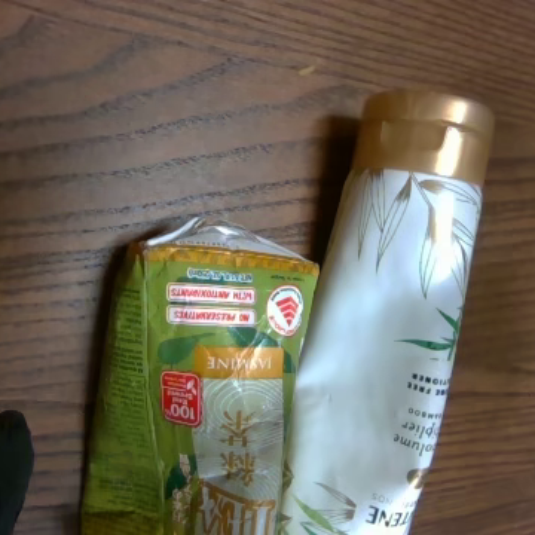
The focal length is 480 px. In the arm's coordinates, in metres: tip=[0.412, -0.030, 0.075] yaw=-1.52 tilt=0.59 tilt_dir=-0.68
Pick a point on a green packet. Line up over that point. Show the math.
Green packet: pixel (213, 287)
Spot straight below the gripper: (214, 389)
Offset right in the picture: about -0.001 m
Offset up in the picture: about 0.027 m
Picture right, in the arm's axes = (cos(yaw), sin(yaw)) = (cos(-1.52), sin(-1.52)) = (0.051, -0.999)
Picture up, in the arm's axes = (-sin(yaw), cos(yaw)) = (0.999, 0.051)
Move = offset right * picture right + offset up * picture up = -0.001 * (0.051, -0.999) + 0.027 * (0.999, 0.051) = (0.027, 0.002) m
Goal = tip + move = (0.412, -0.030) + (0.027, 0.002) = (0.439, -0.028) m
Distance to move = sqrt(0.027^2 + 0.002^2) = 0.027 m
Lined up before the move (within 0.02 m)? 0.027 >= 0.02, so no
